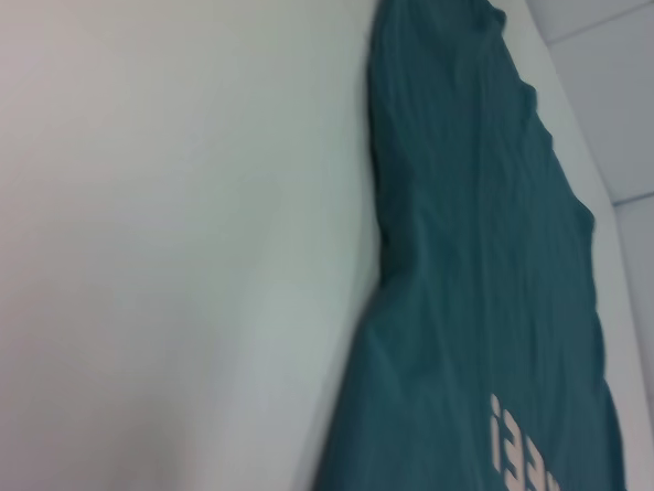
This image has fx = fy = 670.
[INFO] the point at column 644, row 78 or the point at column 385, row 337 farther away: point at column 644, row 78
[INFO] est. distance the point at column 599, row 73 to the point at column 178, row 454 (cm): 105.0
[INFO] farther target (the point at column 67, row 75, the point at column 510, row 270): point at column 510, row 270
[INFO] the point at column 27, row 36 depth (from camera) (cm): 18.2
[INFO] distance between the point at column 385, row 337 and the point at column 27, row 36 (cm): 18.9
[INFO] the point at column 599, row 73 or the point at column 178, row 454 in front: point at column 178, row 454
